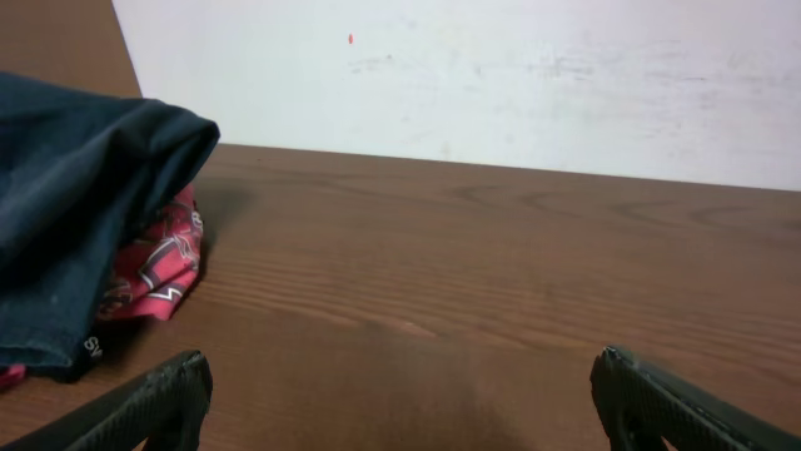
The garment at 104,154 sits on which side of the fingers, left or right? Answer: left
How far forward until the jaws are level with the garment at 104,154? Answer: 202 mm
